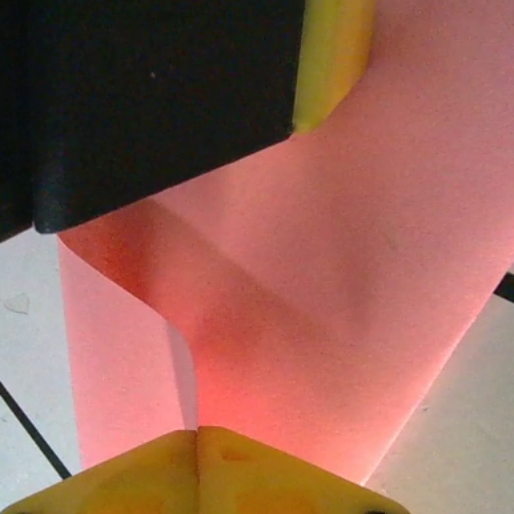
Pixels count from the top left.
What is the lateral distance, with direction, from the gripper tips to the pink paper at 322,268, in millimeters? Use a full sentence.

The arm's lateral step to align the jaws with the pink paper at 322,268 is 25 mm right.

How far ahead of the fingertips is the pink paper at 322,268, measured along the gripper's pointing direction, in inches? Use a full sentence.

The fingertips would draw level with the pink paper at 322,268 after a forward move of 0.9 in.

